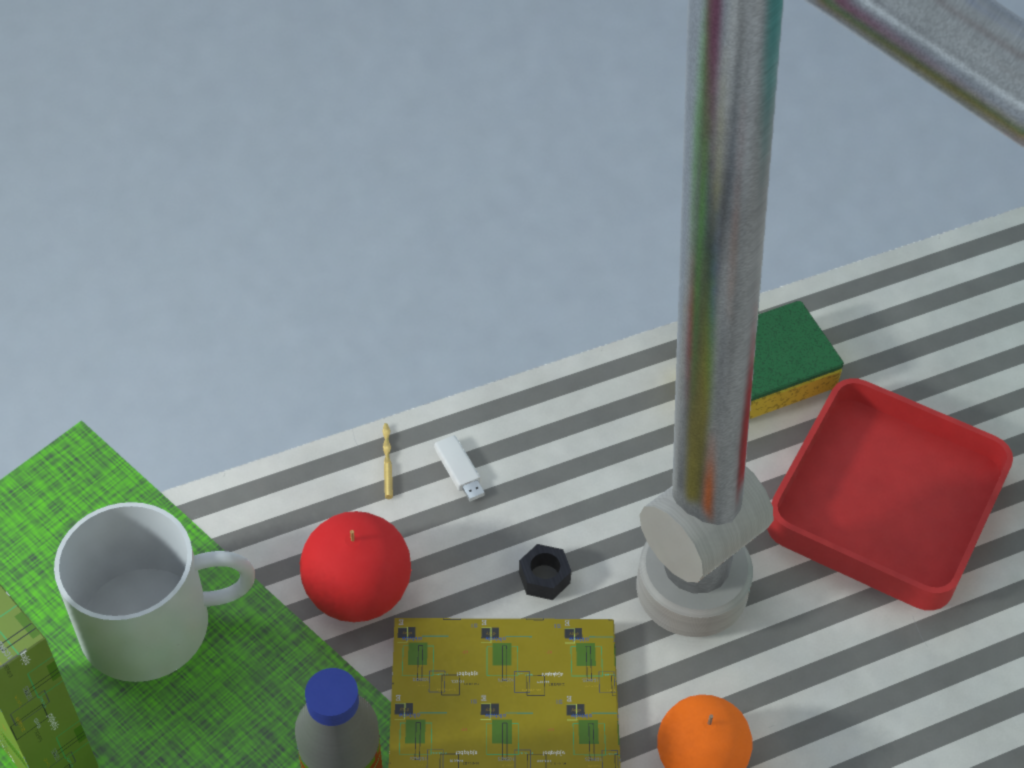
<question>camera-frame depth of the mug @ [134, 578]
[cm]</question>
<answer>It's about 119.8 cm away.</answer>
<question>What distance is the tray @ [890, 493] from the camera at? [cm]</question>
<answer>Approximately 125.3 cm.</answer>
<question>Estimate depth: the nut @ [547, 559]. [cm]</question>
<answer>120.8 cm from the camera.</answer>
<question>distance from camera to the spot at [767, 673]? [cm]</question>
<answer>Somewhere near 116.8 cm.</answer>
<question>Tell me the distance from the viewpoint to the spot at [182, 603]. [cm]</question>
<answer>Approximately 111.5 cm.</answer>
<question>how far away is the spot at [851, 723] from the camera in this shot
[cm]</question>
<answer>114.8 cm, roughly.</answer>
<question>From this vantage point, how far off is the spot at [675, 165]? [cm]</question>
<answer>Estimated at 273.5 cm.</answer>
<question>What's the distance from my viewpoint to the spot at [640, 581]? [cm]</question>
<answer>That's 118.0 cm.</answer>
